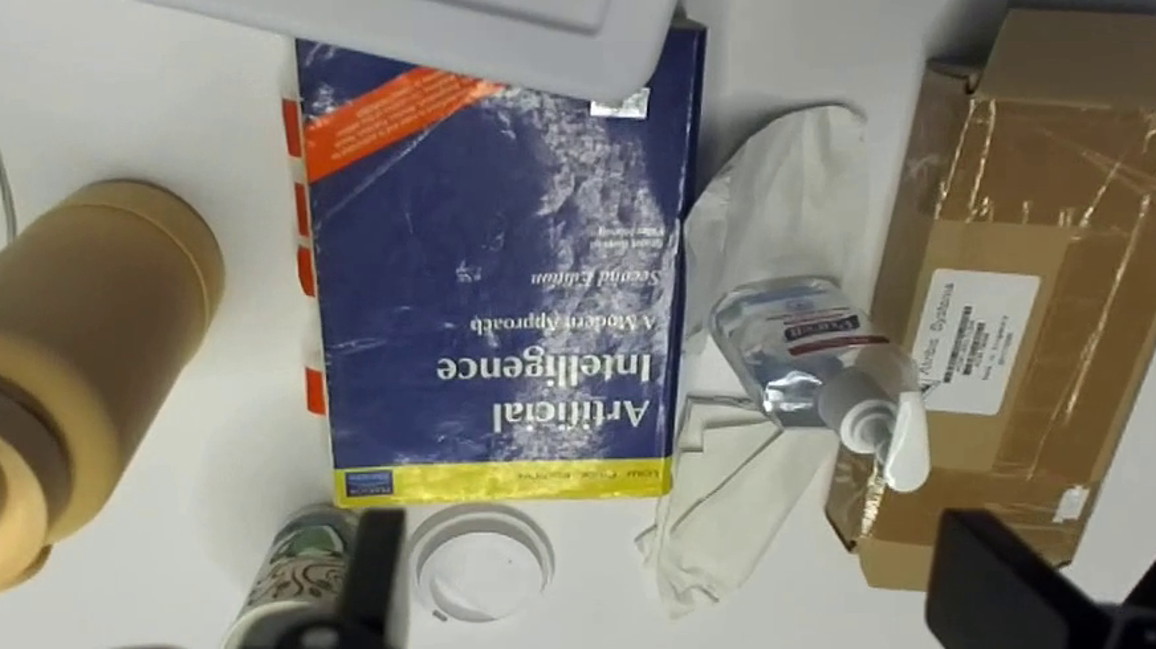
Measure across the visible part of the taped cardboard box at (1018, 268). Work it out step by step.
True span ≈ 31.3 cm
Endpoints: (894, 589), (1118, 14)
Span in pixels = sqrt((1118 - 894)^2 + (589 - 14)^2) = 617 px
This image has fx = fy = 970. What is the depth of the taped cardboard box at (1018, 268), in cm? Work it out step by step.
Distance = focal length * true span / span in pixels = 970 * 31.3 / 617 = 49.2 cm
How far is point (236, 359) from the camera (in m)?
0.533
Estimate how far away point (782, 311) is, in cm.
48.7
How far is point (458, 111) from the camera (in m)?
0.436
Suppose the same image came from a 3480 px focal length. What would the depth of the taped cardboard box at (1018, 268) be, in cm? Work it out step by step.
Distance = focal length * true span / span in pixels = 3480 * 31.3 / 617 = 176.5 cm
